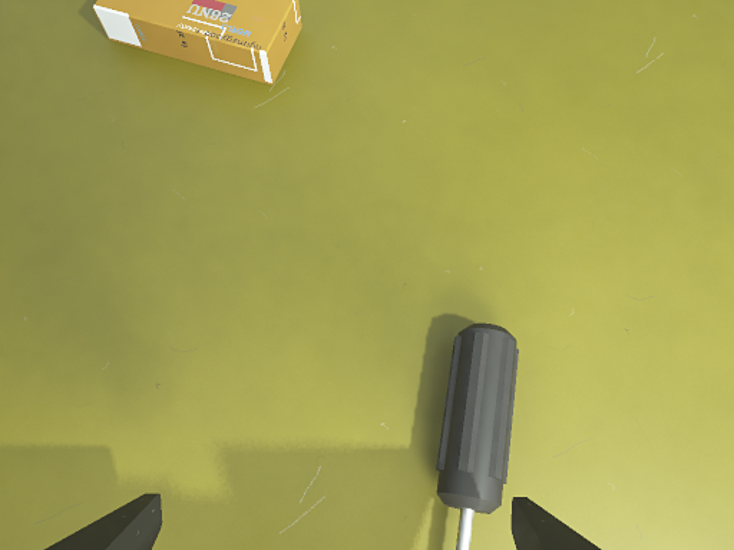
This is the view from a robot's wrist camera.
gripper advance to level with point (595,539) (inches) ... 1.1
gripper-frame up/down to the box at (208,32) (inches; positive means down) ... -5.9
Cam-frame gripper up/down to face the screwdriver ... up
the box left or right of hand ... left
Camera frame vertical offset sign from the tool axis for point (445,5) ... up
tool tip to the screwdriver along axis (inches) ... 1.1
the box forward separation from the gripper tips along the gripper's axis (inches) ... 4.7
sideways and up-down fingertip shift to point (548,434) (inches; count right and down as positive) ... 2.8, 0.0
